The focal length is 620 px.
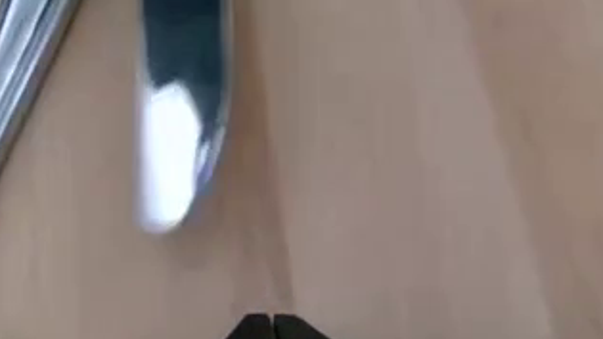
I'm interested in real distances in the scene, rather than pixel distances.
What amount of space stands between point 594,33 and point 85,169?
10.8 centimetres

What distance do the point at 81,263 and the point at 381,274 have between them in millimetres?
59

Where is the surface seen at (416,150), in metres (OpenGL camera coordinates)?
(0.022, 0.003, -0.127)

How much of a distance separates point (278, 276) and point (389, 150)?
34mm

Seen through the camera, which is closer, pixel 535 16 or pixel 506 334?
pixel 506 334

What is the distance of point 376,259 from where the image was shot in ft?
0.387

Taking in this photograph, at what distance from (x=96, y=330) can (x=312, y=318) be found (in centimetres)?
4.2

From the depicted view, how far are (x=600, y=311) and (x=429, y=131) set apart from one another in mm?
45

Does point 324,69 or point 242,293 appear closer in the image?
point 242,293

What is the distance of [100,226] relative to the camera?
12.3 cm

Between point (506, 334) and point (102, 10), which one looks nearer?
point (506, 334)

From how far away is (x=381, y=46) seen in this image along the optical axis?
13.8 cm

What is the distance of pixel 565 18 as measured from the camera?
139mm

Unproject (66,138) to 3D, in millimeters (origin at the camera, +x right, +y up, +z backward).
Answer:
(-52, 7, -132)

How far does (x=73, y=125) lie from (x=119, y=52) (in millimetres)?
20

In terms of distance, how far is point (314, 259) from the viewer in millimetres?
119

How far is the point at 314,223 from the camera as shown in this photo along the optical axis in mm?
122

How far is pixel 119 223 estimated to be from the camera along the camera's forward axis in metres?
0.123

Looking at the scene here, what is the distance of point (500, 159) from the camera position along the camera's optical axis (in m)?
0.126

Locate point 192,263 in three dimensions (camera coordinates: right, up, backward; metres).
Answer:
(-0.021, -0.018, -0.119)

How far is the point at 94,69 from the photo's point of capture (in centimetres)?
14.0
